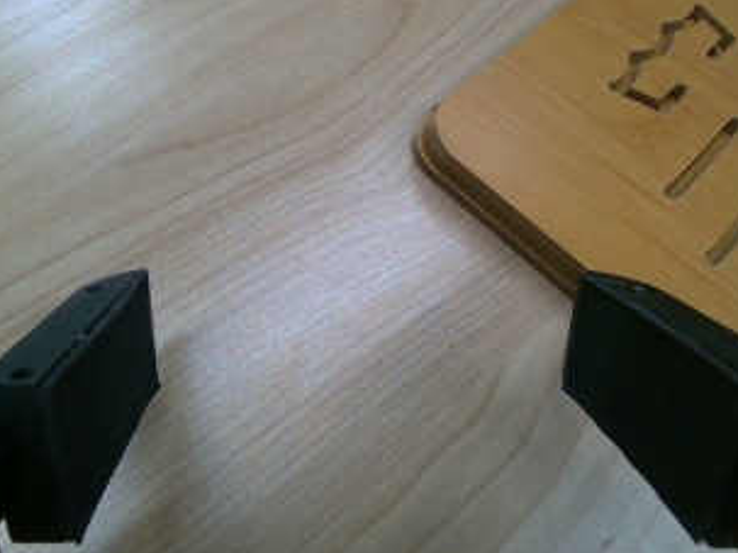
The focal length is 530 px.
From the lens, pixel (658,200) is about 13.2 cm away.
From where the picture was taken, pixel (137,320) is about 8.2 cm away.
Checking pixel (25,495) against pixel (583,495), the one with less depth is pixel (25,495).
In the real scene, pixel (69,259) and pixel (658,200) are separated by 13.7 cm, point to point.
Straight-line distance, pixel (539,266) to pixel (293,281): 5.7 cm.
The distance between the camera and pixel (293,281) comes out to 11.8 cm.
The depth at pixel (69,259) is 11.2 cm.
